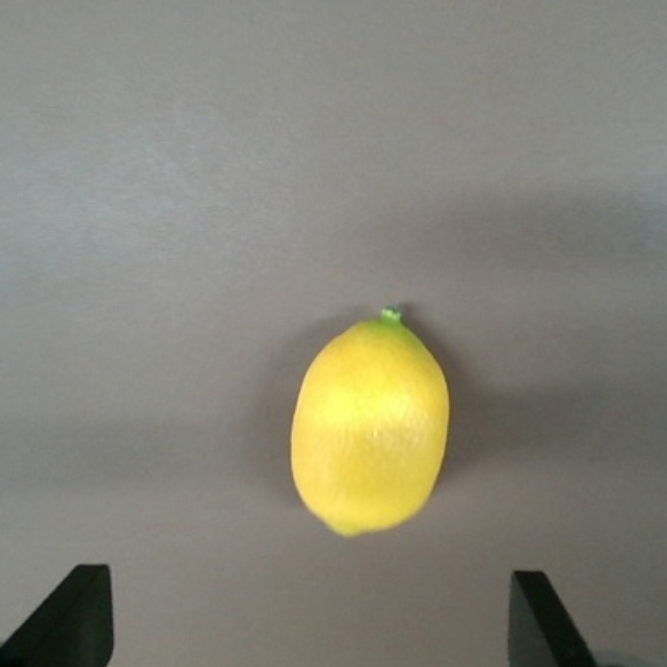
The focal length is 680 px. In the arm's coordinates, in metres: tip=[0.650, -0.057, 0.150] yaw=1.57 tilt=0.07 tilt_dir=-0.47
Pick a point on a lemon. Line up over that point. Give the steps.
Lemon: at (369, 426)
Where the gripper would land: (335, 474)
Gap right in the picture: about 0.013 m
Gap up in the picture: about 0.019 m
Picture right, in the arm's axes = (cos(yaw), sin(yaw)) = (cos(1.57), sin(1.57)) = (0.001, 1.000)
Picture up, in the arm's axes = (-sin(yaw), cos(yaw)) = (-1.000, 0.001)
Move = gap right * picture right + gap up * picture up = 0.013 * (0.001, 1.000) + 0.019 * (-1.000, 0.001) = (-0.019, 0.013) m
Goal = tip + move = (0.650, -0.057) + (-0.019, 0.013) = (0.631, -0.044) m
Length of the move = sqrt((-0.019)^2 + 0.013^2) = 0.023 m
Lined up to begin with (within 0.02 m)? 0.023 >= 0.02, so no
